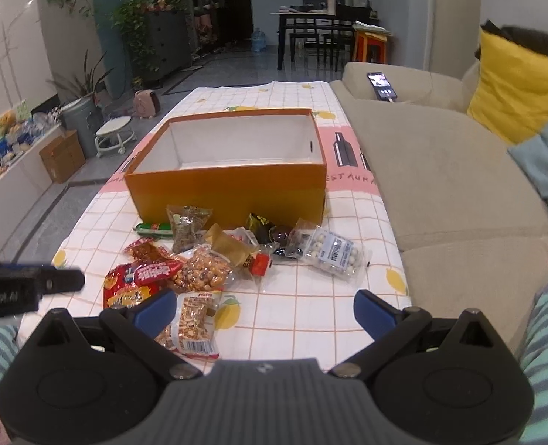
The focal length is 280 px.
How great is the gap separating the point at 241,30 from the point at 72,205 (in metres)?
5.377

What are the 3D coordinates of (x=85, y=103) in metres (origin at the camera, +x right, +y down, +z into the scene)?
(-1.250, -0.805, 1.415)

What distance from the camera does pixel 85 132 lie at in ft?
4.837

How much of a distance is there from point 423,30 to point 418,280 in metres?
2.584

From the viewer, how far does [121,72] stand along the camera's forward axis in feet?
7.885

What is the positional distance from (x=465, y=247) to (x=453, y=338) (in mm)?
438

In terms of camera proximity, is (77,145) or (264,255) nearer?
(264,255)

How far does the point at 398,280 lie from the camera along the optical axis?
14.03 inches

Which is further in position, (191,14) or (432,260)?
(191,14)

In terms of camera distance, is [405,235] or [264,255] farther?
[405,235]

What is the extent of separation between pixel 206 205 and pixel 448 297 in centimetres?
38.6

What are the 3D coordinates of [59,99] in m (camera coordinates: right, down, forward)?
(-1.717, -1.005, 1.565)

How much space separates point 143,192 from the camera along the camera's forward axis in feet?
1.274

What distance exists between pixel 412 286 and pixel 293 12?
11.746 ft

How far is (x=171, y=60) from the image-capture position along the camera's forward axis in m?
2.964

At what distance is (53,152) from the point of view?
1.275 metres

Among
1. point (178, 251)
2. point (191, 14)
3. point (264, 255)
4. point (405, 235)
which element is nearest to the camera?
point (264, 255)

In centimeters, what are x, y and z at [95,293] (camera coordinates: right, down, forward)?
(-27.2, 10.7, 35.0)

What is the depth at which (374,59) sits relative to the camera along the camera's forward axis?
2396 mm

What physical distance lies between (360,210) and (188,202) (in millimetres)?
282

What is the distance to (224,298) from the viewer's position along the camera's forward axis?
347mm

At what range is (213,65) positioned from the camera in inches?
139.69

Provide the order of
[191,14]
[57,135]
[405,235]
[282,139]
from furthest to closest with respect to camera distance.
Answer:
[191,14], [57,135], [282,139], [405,235]
